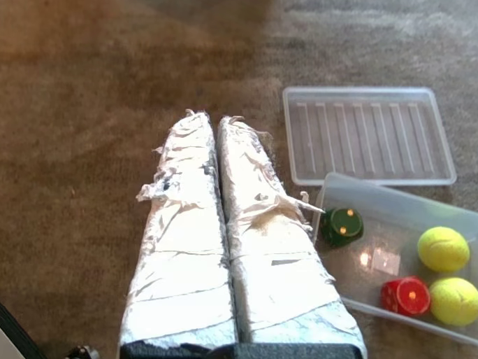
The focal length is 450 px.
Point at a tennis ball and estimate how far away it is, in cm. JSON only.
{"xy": [454, 293], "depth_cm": 60.7}
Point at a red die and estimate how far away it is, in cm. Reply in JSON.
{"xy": [404, 292], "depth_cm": 61.8}
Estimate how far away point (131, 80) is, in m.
0.819
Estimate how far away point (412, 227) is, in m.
0.696
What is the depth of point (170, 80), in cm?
81.6
